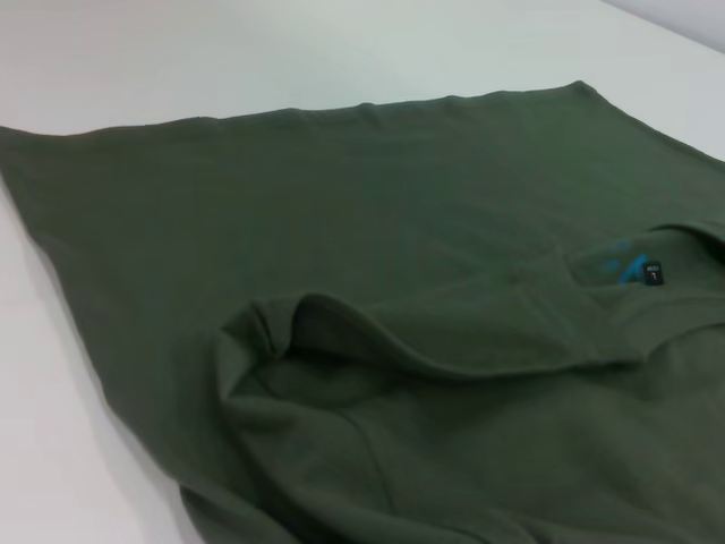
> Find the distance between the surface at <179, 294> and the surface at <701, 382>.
253 mm
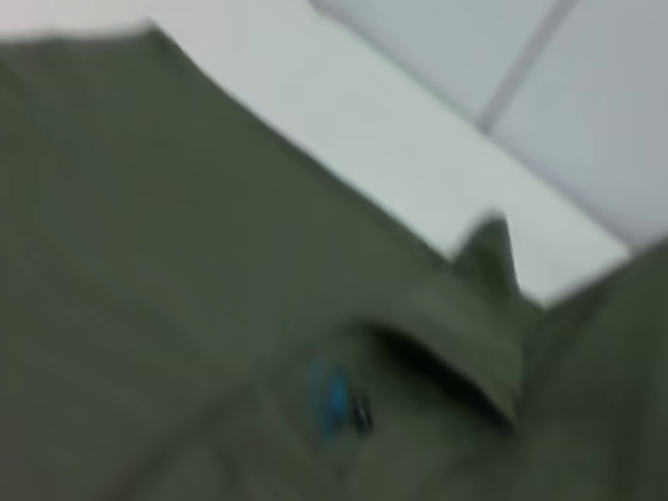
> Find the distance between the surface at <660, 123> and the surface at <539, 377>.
418 mm
